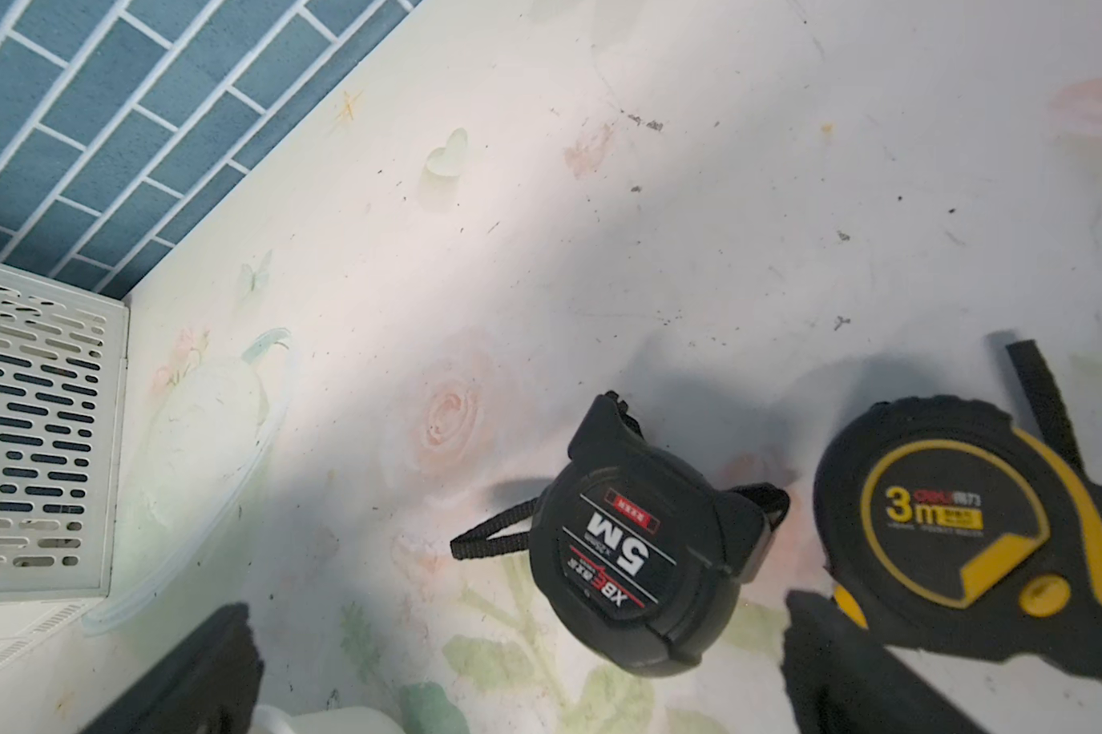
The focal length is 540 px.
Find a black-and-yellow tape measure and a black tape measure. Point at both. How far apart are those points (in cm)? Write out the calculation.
Black-and-yellow tape measure: pixel (959, 512), depth: about 13.9 cm
Black tape measure: pixel (644, 546), depth: about 17.2 cm
Difference in the image plane: about 7.6 cm
Depth difference = 17.2 - 13.9 = 3.3 cm
Straight-line distance = sqrt(difference in the image plane^2 + depth difference^2) = sqrt(7.6^2 + 3.3^2) = 8.3 cm
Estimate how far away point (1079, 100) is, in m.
0.18
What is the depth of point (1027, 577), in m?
0.13
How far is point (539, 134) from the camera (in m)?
0.31
